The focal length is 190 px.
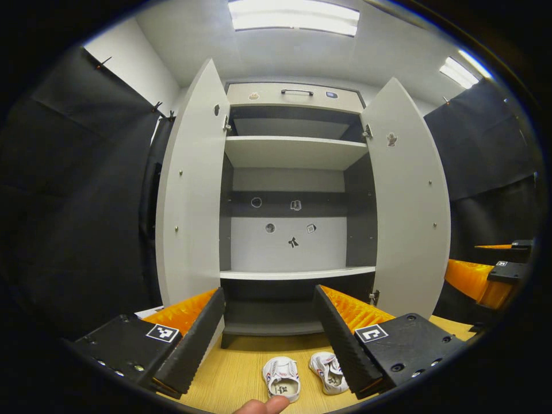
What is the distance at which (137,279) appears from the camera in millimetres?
685

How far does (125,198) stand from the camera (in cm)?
70.5

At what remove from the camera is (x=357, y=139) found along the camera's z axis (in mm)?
571

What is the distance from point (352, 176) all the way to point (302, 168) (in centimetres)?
20.8

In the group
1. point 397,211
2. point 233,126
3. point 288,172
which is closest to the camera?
point 397,211

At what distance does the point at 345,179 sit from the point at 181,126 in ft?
2.181

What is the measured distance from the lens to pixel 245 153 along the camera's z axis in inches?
23.81

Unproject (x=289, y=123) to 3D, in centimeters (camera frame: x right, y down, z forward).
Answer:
(5.3, -36.5, 64.5)

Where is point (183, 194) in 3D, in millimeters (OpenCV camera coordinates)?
(-149, -24, 268)

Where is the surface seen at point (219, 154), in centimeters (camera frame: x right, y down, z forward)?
(-15.2, -15.9, 46.0)

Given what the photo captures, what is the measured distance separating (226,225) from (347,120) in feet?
2.051

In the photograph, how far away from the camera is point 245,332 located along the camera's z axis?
1.297 ft

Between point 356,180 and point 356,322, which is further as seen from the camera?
point 356,180

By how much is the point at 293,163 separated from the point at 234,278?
50.1 centimetres

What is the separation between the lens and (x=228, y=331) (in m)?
0.391

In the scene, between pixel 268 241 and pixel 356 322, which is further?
pixel 268 241

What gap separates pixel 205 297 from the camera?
0.130 meters

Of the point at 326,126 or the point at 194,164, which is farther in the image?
the point at 326,126

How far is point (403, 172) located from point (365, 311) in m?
0.389

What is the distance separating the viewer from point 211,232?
404 mm

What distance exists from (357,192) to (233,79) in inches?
78.98

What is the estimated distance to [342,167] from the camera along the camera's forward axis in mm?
703

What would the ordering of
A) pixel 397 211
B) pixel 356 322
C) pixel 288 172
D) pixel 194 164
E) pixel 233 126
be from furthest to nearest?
pixel 288 172 > pixel 233 126 > pixel 397 211 > pixel 194 164 > pixel 356 322
